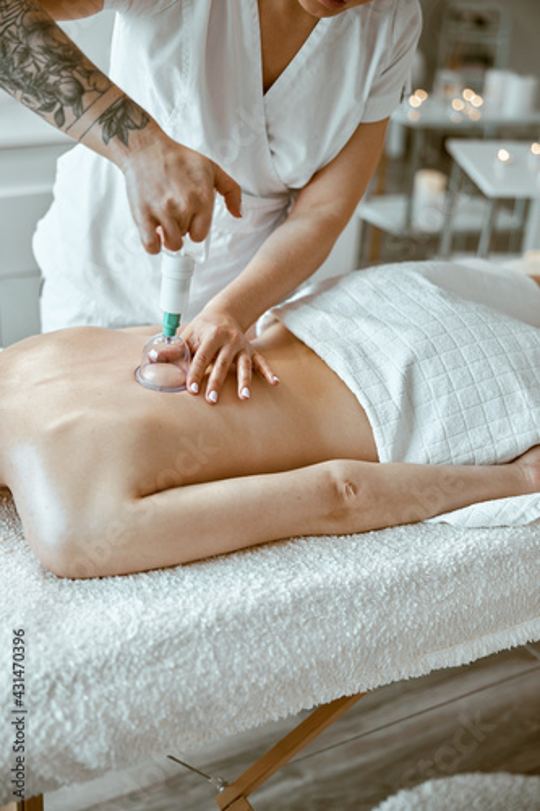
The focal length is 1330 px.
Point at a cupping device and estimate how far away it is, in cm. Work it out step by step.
Pixel: (172, 305)
Opposite edges: (159, 390), (185, 237)
Size in pixels = √((185 - 159)² + (390 - 237)²) = 155 px
True size ≈ 19.4 cm
Depth = focal length · true size / size in pixels = 1330 · 19.4 / 155 = 166.5 cm
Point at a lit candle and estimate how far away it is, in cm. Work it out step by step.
Pixel: (428, 198)
Opposite edges: (427, 231), (430, 169)
Size in pixels = √((430 - 427)² + (231 - 169)²) = 62 px
True size ≈ 16.6 cm
Depth = focal length · true size / size in pixels = 1330 · 16.6 / 62 = 356.1 cm
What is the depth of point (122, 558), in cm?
154.1
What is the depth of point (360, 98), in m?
1.894
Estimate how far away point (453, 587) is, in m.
1.609
